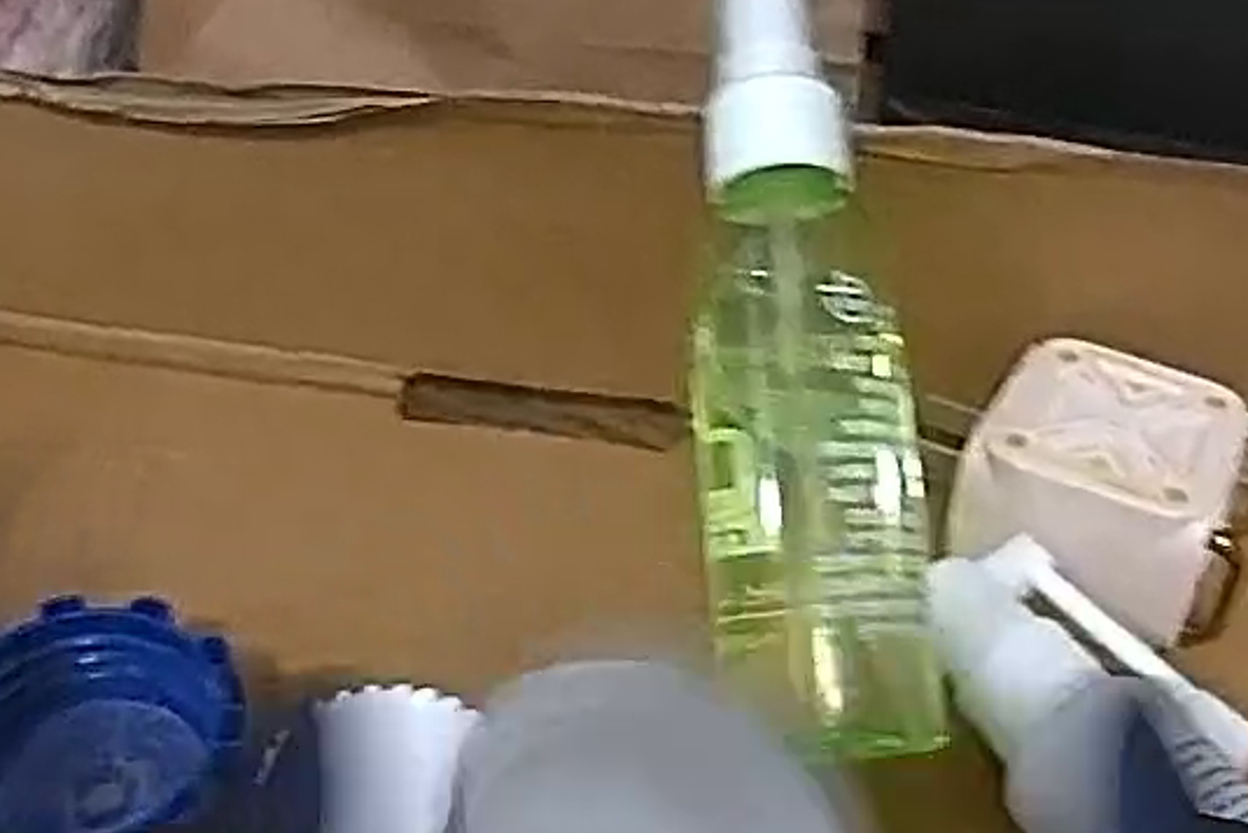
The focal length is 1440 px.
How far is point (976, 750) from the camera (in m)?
0.212
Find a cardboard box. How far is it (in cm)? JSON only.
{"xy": [185, 225], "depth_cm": 27.4}
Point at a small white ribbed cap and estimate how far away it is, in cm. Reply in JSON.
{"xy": [376, 799], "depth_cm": 18.3}
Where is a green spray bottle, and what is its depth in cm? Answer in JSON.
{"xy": [803, 463], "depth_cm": 19.8}
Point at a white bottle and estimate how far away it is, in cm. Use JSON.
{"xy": [1053, 659], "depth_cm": 19.9}
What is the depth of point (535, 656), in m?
0.230
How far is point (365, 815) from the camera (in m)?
0.181
